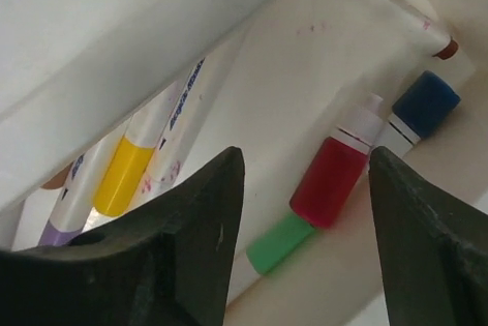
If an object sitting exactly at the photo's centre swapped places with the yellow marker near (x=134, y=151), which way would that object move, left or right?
left
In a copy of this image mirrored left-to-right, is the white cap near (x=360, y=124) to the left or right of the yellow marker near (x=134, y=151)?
left
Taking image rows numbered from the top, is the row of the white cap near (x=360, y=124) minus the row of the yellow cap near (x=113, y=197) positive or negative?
negative
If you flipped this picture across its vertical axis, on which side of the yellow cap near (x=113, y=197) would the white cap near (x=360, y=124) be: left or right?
left
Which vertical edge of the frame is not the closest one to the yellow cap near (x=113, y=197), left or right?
right
